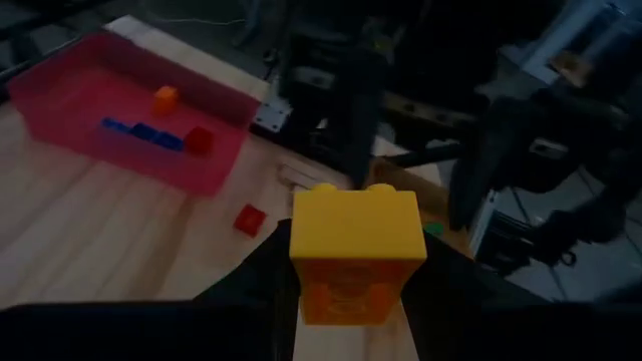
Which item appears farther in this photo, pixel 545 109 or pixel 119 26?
pixel 119 26

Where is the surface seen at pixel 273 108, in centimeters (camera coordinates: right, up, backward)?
(-9.4, 14.1, -61.3)

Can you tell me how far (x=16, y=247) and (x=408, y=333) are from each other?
1.491ft

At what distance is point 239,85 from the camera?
658 millimetres

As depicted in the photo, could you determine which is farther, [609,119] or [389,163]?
[389,163]

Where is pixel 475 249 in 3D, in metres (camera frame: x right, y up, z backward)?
(0.271, -0.116, -0.572)

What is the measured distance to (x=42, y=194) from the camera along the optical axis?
35.2 centimetres

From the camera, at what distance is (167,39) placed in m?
0.653

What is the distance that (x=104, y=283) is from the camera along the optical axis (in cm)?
32.1

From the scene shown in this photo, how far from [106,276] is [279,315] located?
0.342m

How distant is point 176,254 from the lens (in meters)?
0.374

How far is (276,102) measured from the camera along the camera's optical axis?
2.073 ft

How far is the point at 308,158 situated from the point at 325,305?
0.509m

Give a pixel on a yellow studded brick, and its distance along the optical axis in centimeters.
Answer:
[353, 252], 7.4 centimeters

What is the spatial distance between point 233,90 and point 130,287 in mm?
325

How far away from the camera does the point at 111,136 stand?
385mm

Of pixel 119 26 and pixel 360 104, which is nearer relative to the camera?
pixel 360 104

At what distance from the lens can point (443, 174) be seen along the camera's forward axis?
2.181ft
